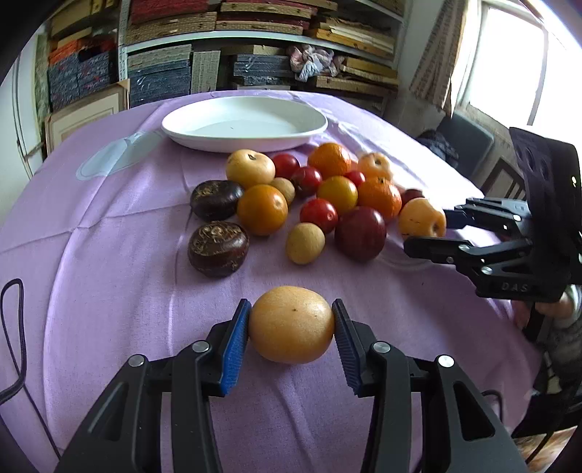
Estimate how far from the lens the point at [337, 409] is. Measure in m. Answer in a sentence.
Looking through the camera, the point at [337, 409] is about 0.10 meters away.

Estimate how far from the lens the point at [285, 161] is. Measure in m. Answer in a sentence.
Looking through the camera, the point at [285, 161] is about 0.22 meters away.

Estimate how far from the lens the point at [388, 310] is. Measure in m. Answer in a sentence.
Looking through the camera, the point at [388, 310] is about 0.15 meters away.

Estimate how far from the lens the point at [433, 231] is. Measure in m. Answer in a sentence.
Looking through the camera, the point at [433, 231] is about 0.16 meters away.

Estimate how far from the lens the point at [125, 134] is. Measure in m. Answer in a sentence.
Looking through the camera, the point at [125, 134] is about 0.31 meters away.

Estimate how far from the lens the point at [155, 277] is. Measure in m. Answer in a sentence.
Looking through the camera, the point at [155, 277] is about 0.14 meters away.

